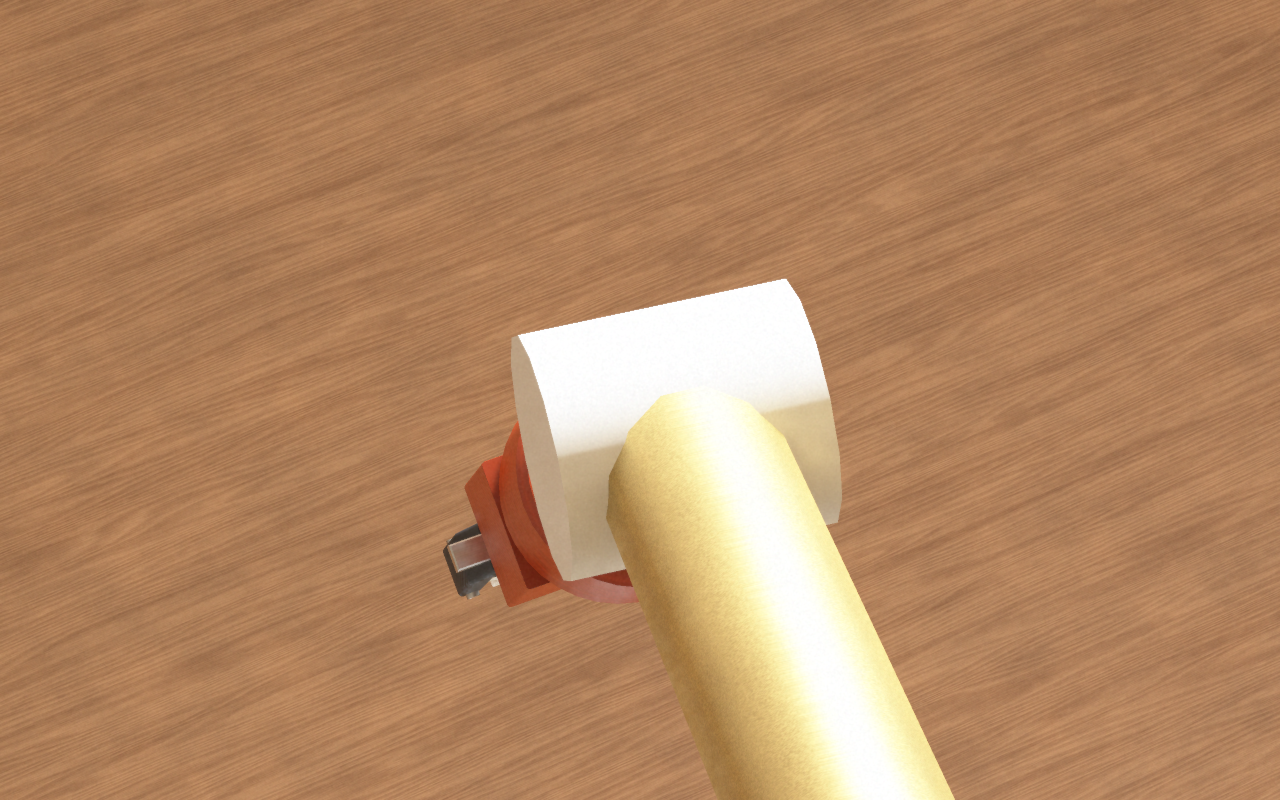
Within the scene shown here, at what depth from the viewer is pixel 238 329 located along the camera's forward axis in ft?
10.065

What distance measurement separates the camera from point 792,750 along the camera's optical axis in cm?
111.3

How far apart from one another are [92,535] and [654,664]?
372 mm

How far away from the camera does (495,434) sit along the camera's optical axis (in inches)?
118.37

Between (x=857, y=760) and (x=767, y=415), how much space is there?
0.167 metres

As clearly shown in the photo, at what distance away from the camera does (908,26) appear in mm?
3232

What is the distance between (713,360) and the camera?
125.1 cm

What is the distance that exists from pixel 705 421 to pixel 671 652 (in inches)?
3.10

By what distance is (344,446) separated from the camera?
300.3 centimetres

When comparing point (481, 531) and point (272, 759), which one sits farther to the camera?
point (272, 759)

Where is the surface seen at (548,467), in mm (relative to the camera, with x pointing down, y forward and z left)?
(18, 1263, 25)

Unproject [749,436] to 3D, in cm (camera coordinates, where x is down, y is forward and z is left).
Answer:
(1.0, 123.1, -2.9)

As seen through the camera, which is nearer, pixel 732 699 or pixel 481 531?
pixel 732 699

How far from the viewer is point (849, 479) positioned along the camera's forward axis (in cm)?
297.7

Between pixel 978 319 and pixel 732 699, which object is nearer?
pixel 732 699

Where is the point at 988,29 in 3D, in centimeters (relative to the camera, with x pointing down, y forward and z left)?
(-25.6, 322.9, -24.1)

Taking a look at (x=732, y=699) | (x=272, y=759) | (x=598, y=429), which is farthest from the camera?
(x=272, y=759)

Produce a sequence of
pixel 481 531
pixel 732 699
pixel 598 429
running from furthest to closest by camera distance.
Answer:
pixel 481 531 > pixel 598 429 > pixel 732 699

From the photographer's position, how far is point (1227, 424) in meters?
3.000

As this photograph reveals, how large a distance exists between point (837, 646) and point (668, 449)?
103 millimetres

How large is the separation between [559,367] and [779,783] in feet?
0.599

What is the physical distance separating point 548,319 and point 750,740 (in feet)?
6.394

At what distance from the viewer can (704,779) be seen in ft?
9.288
